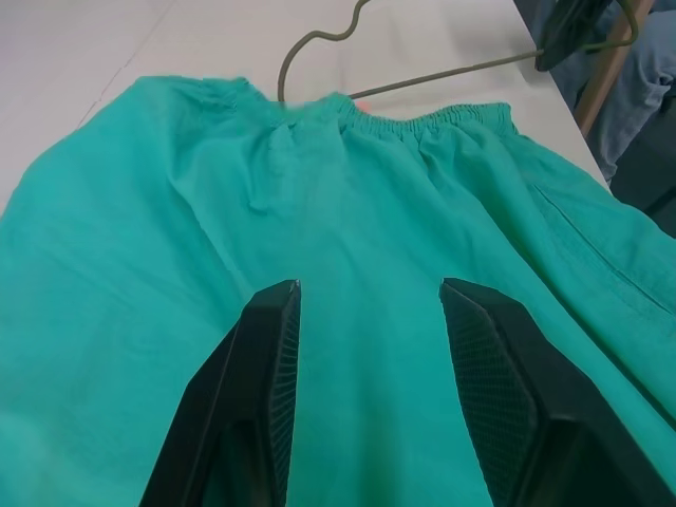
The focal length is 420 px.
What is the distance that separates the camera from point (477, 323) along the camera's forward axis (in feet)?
0.260

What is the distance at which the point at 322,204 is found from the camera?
21.9 centimetres

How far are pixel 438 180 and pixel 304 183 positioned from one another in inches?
2.96

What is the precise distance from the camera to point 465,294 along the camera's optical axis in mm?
89

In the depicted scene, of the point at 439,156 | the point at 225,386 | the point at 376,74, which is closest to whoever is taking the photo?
the point at 225,386

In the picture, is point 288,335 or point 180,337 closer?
point 288,335

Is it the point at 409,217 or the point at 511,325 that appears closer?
the point at 511,325

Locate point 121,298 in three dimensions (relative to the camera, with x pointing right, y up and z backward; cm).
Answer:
(-10.3, -2.1, -19.8)

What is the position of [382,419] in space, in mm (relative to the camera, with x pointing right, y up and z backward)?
(17, -64, -160)

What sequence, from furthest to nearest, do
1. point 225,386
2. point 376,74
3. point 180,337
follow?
point 376,74, point 180,337, point 225,386

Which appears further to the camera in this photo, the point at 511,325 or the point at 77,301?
the point at 77,301

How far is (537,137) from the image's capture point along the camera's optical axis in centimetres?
29.4

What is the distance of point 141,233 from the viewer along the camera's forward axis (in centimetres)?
21.9

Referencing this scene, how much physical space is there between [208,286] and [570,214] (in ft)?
0.615

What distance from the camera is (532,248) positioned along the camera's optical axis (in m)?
0.200

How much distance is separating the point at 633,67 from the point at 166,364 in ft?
3.148

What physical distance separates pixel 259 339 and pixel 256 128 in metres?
0.223

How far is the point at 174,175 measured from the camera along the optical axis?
228mm

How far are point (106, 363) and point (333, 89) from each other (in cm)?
25.9

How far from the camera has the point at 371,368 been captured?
0.569 feet

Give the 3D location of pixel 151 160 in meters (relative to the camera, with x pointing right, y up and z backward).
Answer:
(-0.108, 0.055, -0.240)

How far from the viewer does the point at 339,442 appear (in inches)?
6.14

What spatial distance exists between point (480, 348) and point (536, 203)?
17.1cm
